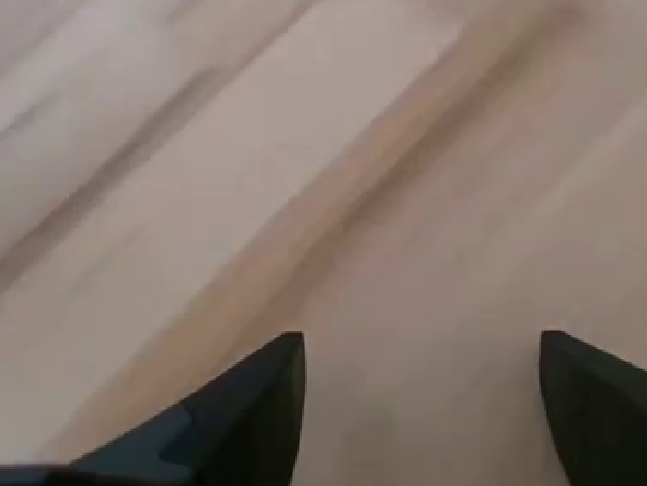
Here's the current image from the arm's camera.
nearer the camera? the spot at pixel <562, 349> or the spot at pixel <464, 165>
The spot at pixel <562, 349>
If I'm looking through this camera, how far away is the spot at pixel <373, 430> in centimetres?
11.5 centimeters
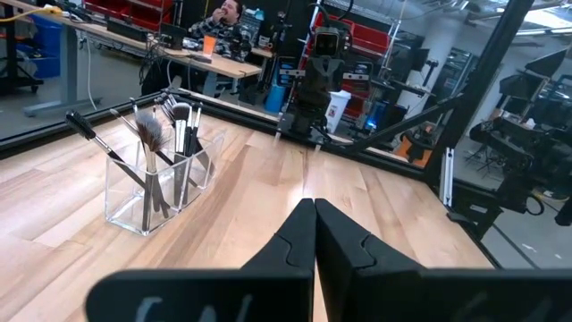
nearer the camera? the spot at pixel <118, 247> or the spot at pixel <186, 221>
The spot at pixel <118, 247>
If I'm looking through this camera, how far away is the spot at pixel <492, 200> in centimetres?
76.2 centimeters
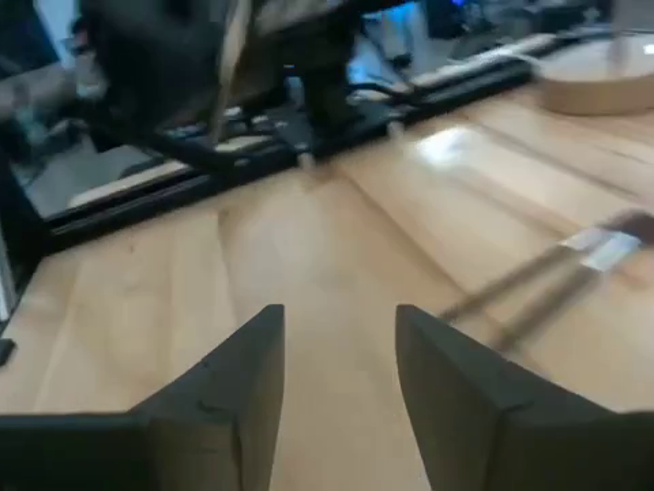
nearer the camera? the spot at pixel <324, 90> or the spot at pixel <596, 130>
The spot at pixel <596, 130>
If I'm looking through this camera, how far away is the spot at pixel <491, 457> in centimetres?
6.5 centimeters
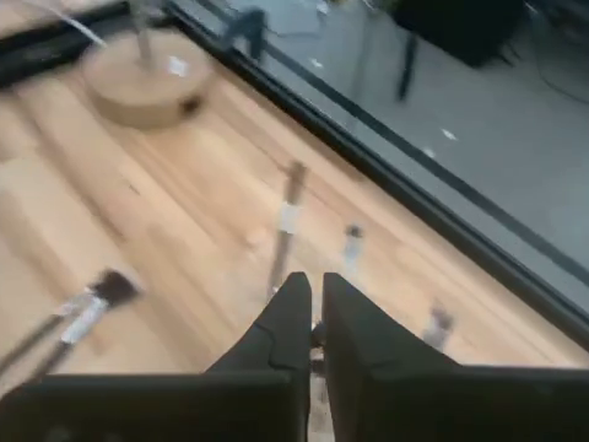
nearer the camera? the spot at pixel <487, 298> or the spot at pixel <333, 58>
The spot at pixel <487, 298>
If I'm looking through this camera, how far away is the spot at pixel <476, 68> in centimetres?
213.2 centimeters
